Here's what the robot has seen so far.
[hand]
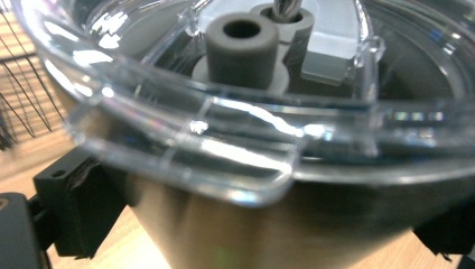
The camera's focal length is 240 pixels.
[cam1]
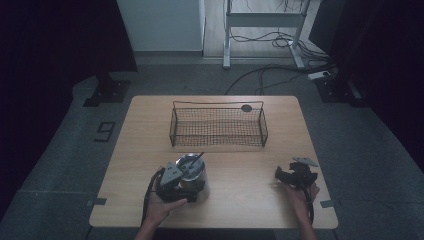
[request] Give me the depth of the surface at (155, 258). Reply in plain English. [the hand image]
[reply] The camera is 0.172 m from the surface at (155, 258).
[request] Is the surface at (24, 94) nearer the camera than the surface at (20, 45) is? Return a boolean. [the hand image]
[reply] True
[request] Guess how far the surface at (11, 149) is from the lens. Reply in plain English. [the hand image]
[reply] About 0.216 m.
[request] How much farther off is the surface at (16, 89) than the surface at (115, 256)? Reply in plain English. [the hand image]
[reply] Just about 0.093 m.
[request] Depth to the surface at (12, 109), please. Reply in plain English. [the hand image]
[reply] Looks like 0.246 m.
